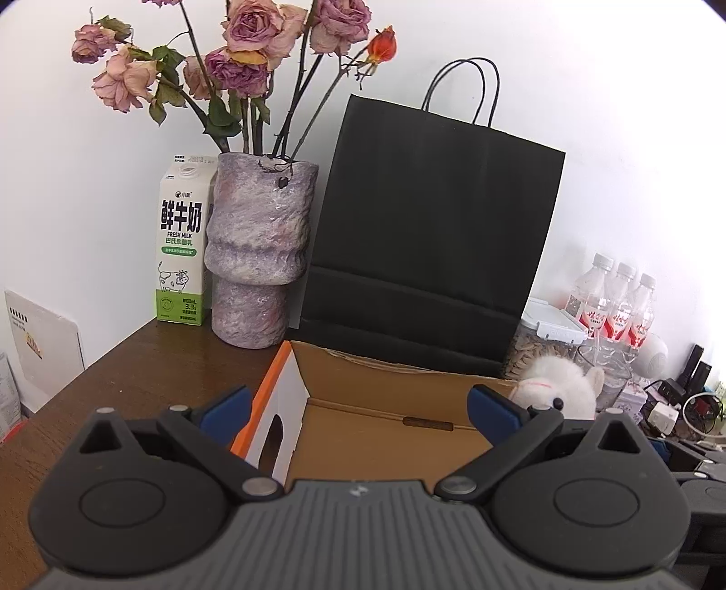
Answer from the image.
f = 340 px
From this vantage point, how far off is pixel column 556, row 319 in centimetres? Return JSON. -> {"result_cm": 39.6}
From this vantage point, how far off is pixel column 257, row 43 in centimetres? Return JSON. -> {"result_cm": 21.3}
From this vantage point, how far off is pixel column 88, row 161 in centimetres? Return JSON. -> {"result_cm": 44.9}
